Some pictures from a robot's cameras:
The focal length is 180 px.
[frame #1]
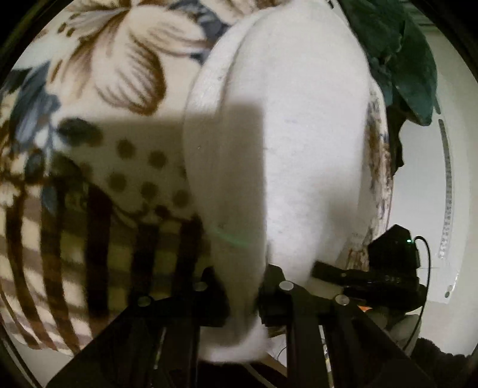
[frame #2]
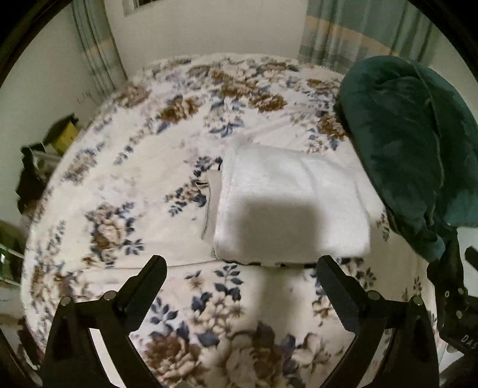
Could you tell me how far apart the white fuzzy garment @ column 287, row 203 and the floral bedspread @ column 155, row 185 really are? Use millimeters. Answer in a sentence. In the real scene, the white fuzzy garment @ column 287, row 203 and the floral bedspread @ column 155, row 185 are separated by 326 millimeters, point to point.
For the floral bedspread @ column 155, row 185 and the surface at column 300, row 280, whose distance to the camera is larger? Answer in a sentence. Of the floral bedspread @ column 155, row 185 and the surface at column 300, row 280, the more remote from the camera is the floral bedspread @ column 155, row 185.
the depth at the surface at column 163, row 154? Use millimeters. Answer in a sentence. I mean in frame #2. Looking through the camera, the surface at column 163, row 154 is about 472 millimeters away.
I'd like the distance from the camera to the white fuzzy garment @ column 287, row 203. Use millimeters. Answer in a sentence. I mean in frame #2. The range from the camera to the white fuzzy garment @ column 287, row 203 is 277 millimeters.
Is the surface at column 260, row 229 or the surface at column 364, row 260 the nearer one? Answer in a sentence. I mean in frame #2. Comparing how far the surface at column 260, row 229 and the surface at column 364, row 260 are from the camera, the nearer is the surface at column 260, row 229.
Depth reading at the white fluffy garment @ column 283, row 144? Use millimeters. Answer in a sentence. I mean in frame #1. Seen from the camera, the white fluffy garment @ column 283, row 144 lies at a depth of 130 millimeters.
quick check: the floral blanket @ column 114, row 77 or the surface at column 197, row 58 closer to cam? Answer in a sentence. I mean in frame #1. Comparing the floral blanket @ column 114, row 77 with the surface at column 197, row 58, the nearer to the camera is the floral blanket @ column 114, row 77.
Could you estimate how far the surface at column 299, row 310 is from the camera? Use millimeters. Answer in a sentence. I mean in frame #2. The surface at column 299, row 310 lies at roughly 312 millimeters from the camera.
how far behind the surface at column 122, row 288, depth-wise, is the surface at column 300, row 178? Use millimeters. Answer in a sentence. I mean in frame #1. Measured from the camera, the surface at column 300, row 178 sits behind the surface at column 122, row 288 by 57 millimeters.
